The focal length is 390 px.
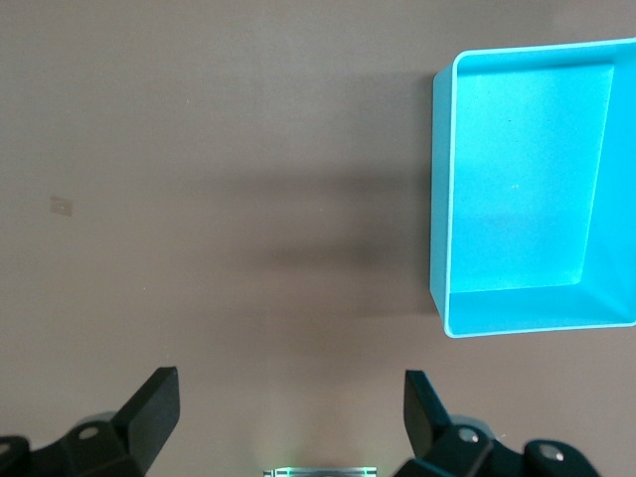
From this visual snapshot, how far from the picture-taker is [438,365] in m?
0.598

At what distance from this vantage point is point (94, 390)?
23.95 inches

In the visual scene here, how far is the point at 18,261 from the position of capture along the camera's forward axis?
542 millimetres

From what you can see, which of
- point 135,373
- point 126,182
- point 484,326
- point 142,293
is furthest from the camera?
point 135,373

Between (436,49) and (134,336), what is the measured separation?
1.899 feet

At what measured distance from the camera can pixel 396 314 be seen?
0.571 metres

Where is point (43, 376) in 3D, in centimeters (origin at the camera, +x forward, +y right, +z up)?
(60.0, -43.7, -21.5)

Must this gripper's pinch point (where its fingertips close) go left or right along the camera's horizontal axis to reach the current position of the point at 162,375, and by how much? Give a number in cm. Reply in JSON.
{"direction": "left", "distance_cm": 4.7}

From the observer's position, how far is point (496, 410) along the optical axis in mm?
625

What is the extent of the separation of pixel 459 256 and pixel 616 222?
0.642 ft

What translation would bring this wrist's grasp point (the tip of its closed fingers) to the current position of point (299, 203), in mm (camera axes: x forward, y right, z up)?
(356, -17, 109)

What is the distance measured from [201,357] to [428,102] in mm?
489

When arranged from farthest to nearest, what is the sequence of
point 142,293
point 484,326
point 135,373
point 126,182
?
1. point 135,373
2. point 142,293
3. point 126,182
4. point 484,326

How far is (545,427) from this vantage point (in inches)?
25.06

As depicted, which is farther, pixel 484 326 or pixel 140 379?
pixel 140 379

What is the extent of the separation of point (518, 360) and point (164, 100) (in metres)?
0.632

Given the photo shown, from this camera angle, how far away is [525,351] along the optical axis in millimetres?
592

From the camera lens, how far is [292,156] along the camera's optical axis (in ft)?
1.643

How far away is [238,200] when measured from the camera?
51.8cm

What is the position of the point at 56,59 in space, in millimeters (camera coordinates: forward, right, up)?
(464, -322, 220)

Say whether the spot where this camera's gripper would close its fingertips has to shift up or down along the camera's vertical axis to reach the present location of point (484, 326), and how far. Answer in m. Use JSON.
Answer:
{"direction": "down", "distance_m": 0.047}

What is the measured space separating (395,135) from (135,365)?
515mm

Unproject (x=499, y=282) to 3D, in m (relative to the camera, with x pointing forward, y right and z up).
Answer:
(0.554, 0.259, -0.062)

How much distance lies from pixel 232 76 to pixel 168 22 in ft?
0.306

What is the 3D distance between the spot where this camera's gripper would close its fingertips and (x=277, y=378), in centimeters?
47.0

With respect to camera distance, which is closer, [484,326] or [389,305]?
[484,326]
